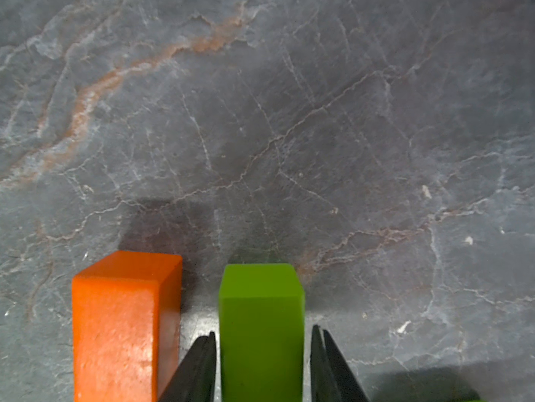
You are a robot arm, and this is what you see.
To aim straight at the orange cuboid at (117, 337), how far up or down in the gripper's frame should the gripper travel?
0.5 inches up
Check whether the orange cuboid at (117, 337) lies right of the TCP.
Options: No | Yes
No
